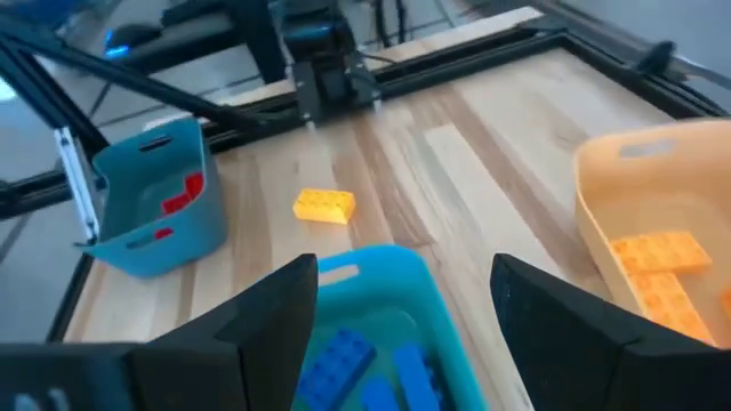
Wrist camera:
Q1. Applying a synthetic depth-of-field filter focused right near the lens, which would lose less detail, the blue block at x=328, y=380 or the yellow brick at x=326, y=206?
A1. the blue block

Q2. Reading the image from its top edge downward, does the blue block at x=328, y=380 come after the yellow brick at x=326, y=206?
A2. yes

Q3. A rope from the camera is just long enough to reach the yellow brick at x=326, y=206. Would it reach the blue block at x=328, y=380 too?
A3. yes

